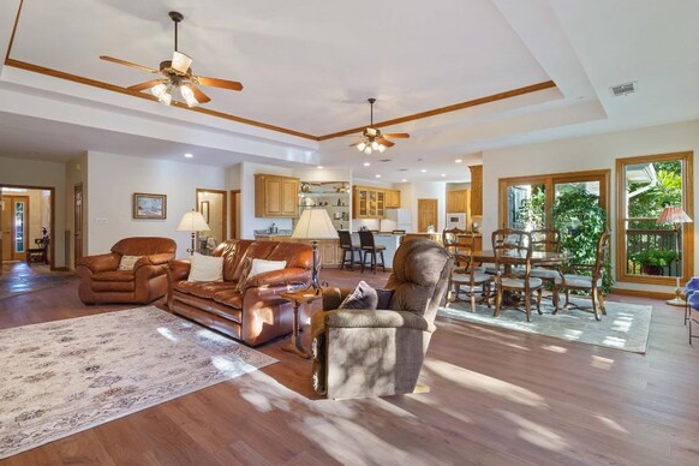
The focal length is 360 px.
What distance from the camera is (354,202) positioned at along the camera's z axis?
11.4 metres

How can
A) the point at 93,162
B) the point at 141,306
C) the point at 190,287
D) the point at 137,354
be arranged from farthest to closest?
the point at 93,162 > the point at 141,306 > the point at 190,287 > the point at 137,354

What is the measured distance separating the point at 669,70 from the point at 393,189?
30.8 feet

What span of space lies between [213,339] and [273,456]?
200 centimetres

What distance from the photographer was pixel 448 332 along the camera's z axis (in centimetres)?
378

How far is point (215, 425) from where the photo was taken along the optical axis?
2107 mm

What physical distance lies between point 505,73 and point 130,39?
4.25 metres

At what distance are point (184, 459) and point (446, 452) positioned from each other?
1.32 meters

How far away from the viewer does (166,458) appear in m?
1.83

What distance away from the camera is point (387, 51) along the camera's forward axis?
3851 millimetres

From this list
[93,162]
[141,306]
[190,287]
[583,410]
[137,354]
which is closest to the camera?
[583,410]

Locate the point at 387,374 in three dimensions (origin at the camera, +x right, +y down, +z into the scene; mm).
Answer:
(253, 932, 2366)

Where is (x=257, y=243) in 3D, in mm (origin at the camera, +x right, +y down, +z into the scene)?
(-1141, 124, 4478)

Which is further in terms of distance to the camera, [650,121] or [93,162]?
[93,162]

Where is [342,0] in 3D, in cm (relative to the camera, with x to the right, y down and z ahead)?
(-5, -197, 299)

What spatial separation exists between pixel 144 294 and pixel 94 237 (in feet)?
11.5

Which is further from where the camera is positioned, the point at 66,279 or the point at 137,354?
the point at 66,279

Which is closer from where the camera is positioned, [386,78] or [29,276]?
[386,78]

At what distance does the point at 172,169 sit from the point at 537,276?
8003mm

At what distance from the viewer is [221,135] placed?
22.5 feet

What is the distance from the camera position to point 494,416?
2.16 m

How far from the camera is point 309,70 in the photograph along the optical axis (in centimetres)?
437

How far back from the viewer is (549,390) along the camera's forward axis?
2.45m
